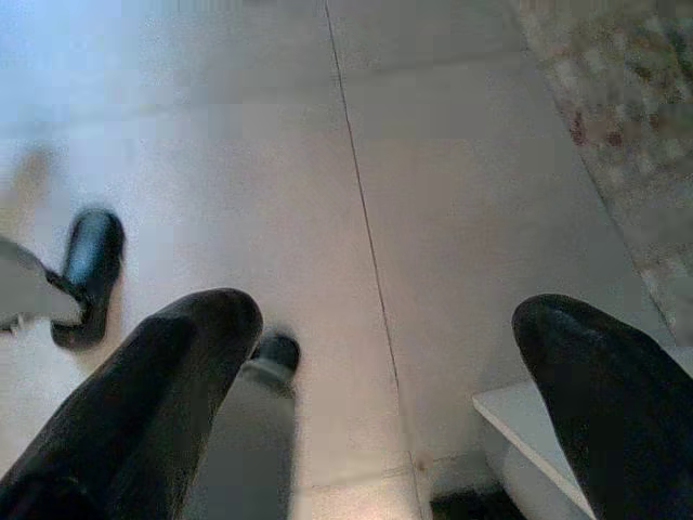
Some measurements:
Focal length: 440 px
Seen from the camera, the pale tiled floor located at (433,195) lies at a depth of 0.606 m.
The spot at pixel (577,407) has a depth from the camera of 0.079 m.
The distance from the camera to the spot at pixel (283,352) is 0.577 m.
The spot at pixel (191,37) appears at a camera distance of 0.584 m.
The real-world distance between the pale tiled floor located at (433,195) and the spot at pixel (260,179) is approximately 0.239 m.
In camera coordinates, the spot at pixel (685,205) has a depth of 0.648 m.
